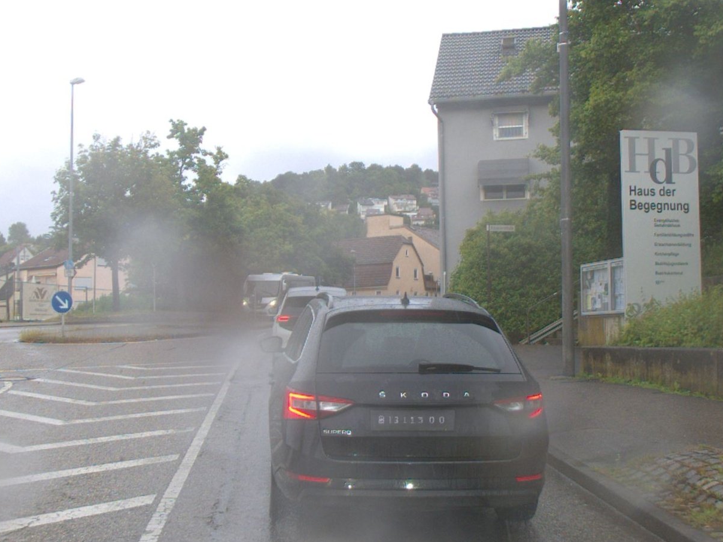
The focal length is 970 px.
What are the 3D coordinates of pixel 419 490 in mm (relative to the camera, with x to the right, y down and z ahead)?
(308, 1116, 5138)

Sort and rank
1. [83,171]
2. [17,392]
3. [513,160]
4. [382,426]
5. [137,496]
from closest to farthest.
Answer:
[382,426]
[137,496]
[17,392]
[513,160]
[83,171]

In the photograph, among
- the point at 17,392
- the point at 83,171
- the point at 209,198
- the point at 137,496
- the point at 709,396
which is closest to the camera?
the point at 137,496

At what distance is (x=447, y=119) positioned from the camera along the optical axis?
33.9 meters

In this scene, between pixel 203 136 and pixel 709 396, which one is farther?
pixel 203 136

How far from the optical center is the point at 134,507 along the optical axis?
6.75 m

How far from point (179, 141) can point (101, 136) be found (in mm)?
9733

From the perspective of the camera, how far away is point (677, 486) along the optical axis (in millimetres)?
6958

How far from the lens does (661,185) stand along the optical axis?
1566 centimetres

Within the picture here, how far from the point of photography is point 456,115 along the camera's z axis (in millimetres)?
33855

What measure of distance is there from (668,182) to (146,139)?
117ft

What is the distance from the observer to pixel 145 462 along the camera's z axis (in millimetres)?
8563

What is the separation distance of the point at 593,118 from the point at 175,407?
9.59m

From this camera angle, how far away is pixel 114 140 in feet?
144

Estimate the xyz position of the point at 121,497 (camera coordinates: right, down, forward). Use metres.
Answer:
(-1.77, 1.59, 7.08)

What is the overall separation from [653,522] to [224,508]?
2957 millimetres

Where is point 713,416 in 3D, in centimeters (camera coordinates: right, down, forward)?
(373, 148, 1031)

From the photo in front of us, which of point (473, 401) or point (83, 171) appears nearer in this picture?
point (473, 401)

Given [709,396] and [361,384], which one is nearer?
[361,384]

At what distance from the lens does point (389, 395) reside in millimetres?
5179

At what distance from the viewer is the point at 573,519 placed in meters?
5.26

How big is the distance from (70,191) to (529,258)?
26.4m

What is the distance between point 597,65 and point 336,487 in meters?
15.5
